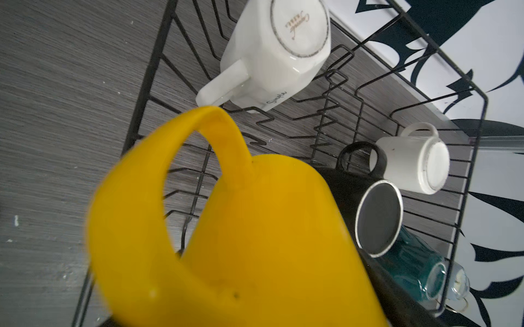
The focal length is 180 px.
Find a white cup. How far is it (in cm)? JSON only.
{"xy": [277, 51], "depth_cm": 12.4}
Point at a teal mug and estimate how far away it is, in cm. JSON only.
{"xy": [415, 267], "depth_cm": 22.5}
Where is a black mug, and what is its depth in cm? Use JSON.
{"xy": [368, 198], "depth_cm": 18.7}
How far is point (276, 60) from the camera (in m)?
0.13
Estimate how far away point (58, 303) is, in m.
0.19
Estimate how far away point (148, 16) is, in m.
0.20
